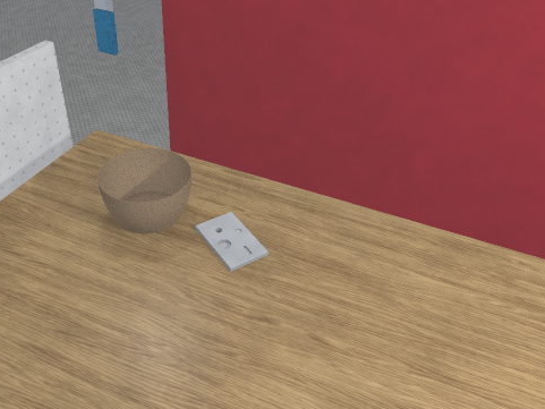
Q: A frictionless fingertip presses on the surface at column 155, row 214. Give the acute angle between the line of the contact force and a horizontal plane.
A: 10 deg
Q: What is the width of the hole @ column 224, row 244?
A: 24 millimeters
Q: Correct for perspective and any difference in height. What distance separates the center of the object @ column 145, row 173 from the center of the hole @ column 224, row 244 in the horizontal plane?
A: 164 millimeters
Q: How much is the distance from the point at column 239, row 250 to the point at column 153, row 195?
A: 220 millimeters
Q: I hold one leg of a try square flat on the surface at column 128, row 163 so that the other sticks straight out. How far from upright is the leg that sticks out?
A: 83 deg
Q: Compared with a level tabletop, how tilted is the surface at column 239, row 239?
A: 1 deg
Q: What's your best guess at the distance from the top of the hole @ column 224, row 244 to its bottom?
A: 7 millimeters
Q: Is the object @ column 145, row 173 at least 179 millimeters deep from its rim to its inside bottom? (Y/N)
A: N
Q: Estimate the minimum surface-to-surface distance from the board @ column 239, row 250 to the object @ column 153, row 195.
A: 33 millimeters
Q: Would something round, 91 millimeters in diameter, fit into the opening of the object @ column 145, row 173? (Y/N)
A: Y
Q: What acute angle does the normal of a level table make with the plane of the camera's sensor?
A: 40 deg
